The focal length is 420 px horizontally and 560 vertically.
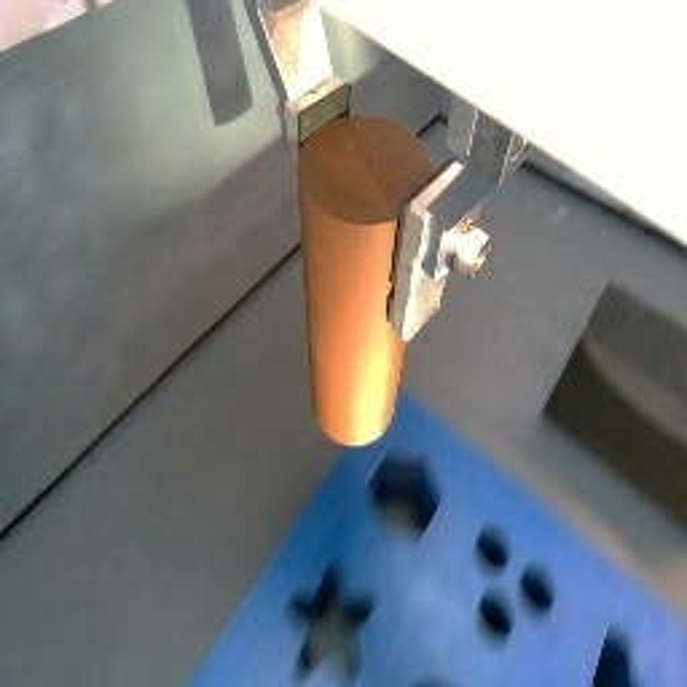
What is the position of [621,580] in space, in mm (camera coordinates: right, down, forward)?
(157, 97, 229)

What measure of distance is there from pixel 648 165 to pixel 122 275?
354mm

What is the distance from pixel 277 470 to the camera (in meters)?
0.320

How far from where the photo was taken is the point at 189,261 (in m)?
0.370

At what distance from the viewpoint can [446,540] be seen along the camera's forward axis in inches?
9.51

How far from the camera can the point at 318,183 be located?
0.407ft

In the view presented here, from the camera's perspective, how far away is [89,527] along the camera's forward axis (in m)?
0.302

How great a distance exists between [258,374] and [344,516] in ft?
0.478

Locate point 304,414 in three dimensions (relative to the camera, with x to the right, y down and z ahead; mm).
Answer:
(-25, 41, 342)

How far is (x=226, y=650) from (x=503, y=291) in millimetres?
327

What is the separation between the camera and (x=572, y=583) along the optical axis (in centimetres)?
22.9

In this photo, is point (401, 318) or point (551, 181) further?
point (551, 181)

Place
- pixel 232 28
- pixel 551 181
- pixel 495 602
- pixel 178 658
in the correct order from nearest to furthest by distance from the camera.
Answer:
1. pixel 495 602
2. pixel 178 658
3. pixel 232 28
4. pixel 551 181

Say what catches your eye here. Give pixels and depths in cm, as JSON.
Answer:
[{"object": "peg", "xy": [350, 296], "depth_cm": 13.1}]

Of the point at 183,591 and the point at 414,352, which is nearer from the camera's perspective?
the point at 183,591

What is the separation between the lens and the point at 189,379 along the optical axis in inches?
14.24

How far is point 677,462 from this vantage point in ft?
0.892

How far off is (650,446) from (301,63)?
29.4 cm
